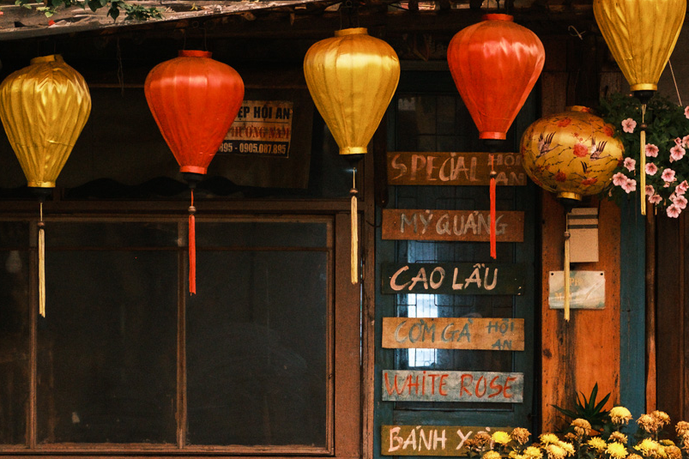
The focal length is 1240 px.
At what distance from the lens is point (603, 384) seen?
20.5 feet

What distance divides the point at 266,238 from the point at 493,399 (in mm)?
1472

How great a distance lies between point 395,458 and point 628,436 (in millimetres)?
1247

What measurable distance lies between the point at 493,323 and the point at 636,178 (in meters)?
1.10

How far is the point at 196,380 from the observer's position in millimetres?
6603

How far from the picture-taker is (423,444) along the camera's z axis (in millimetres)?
6414

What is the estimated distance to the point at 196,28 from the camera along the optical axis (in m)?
5.97

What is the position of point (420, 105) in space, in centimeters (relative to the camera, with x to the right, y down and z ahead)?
(41, -66, 661)

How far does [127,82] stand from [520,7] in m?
2.08

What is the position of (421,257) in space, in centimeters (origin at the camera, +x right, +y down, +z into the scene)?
(41, 15, 652)

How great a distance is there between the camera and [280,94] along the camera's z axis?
21.6 feet

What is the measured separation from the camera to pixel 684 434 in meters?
5.39

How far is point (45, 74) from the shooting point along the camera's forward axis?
18.3 ft

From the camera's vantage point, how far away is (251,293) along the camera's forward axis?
662 centimetres

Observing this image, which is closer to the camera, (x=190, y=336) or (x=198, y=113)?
(x=198, y=113)

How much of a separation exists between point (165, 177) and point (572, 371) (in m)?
2.33

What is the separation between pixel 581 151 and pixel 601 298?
942mm

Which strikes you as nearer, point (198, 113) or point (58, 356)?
point (198, 113)

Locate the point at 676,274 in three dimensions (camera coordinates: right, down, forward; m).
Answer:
(1.74, 0.24, 6.36)

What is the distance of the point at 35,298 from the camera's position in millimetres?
6690
